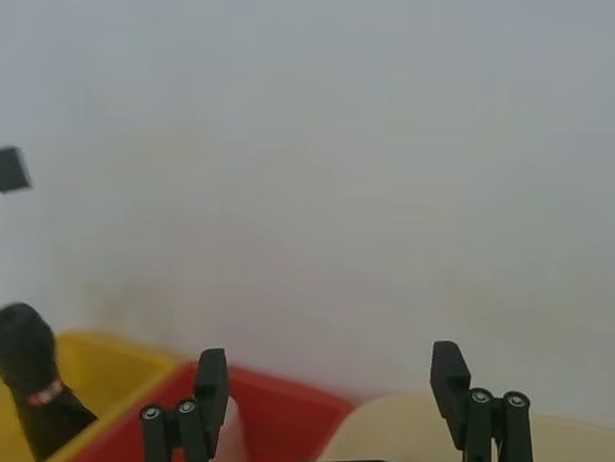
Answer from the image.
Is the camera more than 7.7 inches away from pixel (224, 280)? yes
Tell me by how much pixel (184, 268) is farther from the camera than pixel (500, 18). approx. 7.2 inches
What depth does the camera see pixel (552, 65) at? approx. 10.4 inches
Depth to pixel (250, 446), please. approx. 16.9 inches
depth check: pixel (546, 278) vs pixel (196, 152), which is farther pixel (196, 152)
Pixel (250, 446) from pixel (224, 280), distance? approx. 6.0 inches
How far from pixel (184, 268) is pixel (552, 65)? approx. 13.1 inches
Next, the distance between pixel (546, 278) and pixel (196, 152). approx. 10.7 inches
